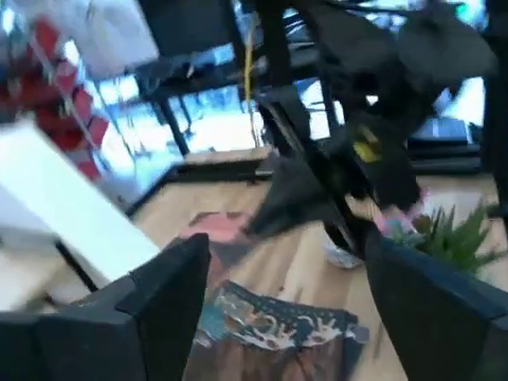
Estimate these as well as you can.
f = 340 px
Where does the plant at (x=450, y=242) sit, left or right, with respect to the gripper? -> right
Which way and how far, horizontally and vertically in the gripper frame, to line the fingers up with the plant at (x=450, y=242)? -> Shift 20.2 cm right and 11.7 cm down.
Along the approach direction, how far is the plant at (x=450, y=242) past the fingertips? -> 22.7 cm along the approach axis.
